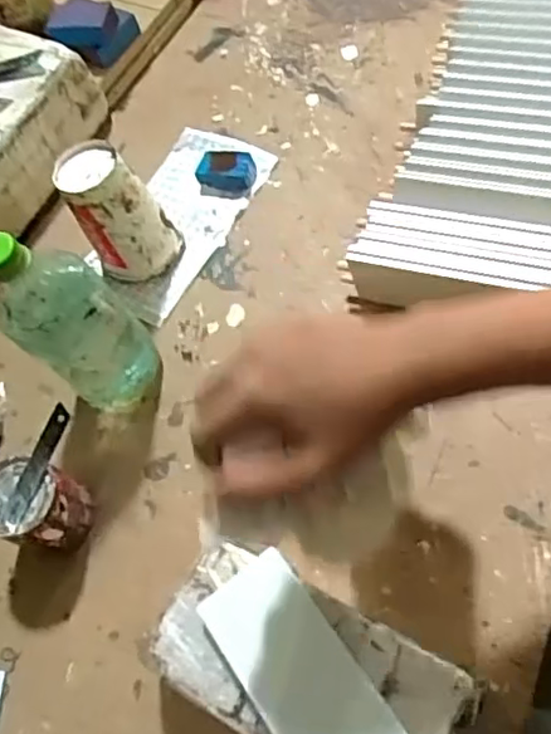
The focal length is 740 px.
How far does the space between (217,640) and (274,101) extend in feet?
1.977

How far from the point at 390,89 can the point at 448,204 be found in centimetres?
25.9

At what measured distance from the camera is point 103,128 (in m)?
0.917

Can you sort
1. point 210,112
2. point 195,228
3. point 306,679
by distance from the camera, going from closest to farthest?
point 306,679 → point 195,228 → point 210,112

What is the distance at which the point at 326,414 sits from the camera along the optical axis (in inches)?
14.80

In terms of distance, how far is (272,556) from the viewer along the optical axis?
51.5 centimetres

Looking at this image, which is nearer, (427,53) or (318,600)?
(318,600)

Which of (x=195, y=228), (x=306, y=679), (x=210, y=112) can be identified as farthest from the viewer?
(x=210, y=112)

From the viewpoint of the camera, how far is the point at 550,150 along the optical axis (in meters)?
0.629

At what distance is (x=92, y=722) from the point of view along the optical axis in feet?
1.871

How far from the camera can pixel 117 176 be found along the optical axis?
0.661m

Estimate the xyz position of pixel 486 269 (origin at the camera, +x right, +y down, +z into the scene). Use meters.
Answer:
(0.168, -0.078, 0.582)

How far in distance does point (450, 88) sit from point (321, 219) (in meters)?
0.181

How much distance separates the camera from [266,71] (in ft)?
2.899

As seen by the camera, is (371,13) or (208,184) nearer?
(208,184)

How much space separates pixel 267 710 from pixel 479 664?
0.154 metres

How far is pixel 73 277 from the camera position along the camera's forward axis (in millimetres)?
584

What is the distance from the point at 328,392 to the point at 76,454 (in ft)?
1.223

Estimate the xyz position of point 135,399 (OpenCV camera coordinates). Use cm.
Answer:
(-12.9, 2.9, 69.3)

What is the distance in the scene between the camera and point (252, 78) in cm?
87.5

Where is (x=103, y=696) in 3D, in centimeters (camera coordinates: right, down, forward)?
(-12.8, 24.7, 57.6)

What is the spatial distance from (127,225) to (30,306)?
167mm

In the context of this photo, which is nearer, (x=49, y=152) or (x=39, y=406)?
(x=39, y=406)
